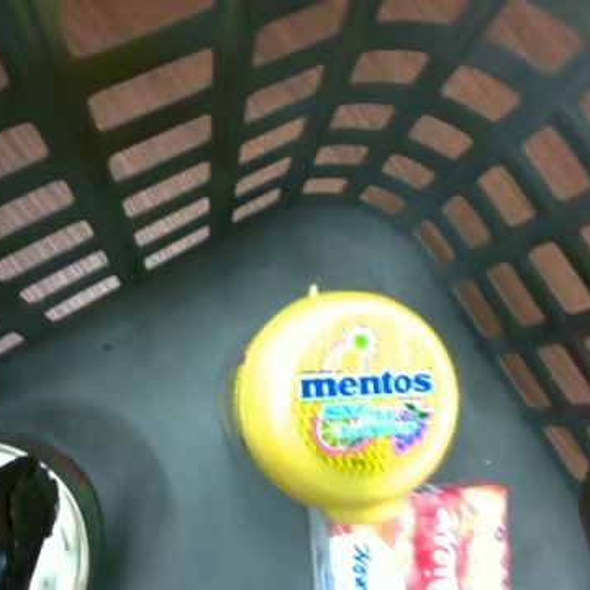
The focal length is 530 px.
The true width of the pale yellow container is 5.4 cm.
